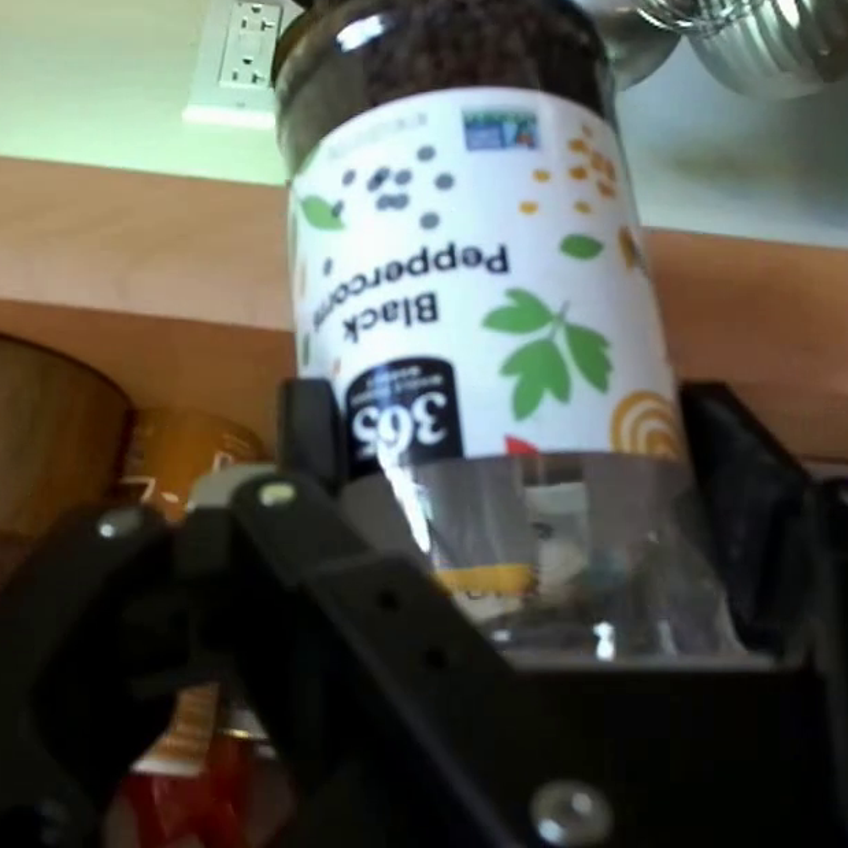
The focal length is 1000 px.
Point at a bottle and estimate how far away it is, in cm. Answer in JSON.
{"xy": [480, 339], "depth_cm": 14.5}
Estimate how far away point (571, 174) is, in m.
0.159
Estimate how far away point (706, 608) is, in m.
0.138
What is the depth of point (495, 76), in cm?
16.2
